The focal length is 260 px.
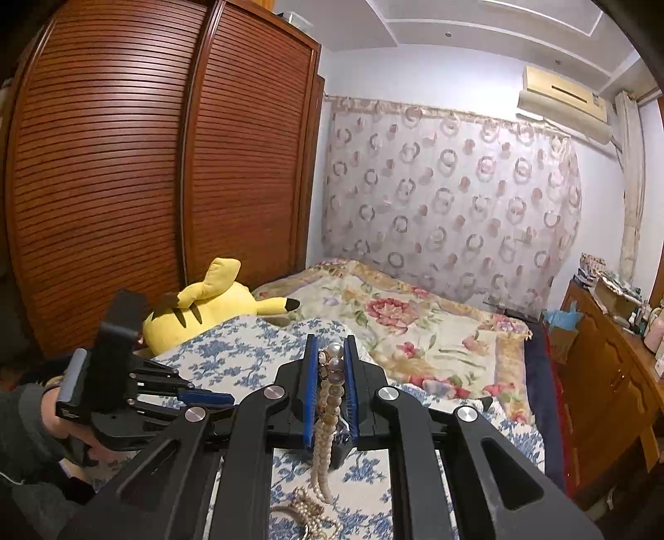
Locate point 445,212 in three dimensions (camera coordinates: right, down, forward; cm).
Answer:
(92.5, -54.9, 187.8)

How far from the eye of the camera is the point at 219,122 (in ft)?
2.621

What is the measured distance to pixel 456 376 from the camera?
0.811 meters

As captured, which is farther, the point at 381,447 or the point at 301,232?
the point at 301,232

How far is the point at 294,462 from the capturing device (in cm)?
26.5

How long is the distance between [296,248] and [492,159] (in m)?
1.647

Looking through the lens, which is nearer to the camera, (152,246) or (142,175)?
(142,175)

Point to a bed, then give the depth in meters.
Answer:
(415, 324), 1.139 meters

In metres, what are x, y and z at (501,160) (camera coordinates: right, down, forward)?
(1.328, -0.927, 1.504)

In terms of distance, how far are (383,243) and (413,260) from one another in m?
0.306

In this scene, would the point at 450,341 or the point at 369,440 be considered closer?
the point at 369,440

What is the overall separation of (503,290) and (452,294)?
46.2 cm

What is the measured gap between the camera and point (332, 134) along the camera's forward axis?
2.121 m

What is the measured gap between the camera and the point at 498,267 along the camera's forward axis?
69.21 inches

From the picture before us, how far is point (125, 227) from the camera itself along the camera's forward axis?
653 mm

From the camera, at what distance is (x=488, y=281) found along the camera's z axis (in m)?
1.832

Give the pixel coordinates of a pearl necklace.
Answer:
[328,416]

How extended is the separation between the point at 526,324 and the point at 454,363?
0.716 m

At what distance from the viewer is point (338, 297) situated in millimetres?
1285
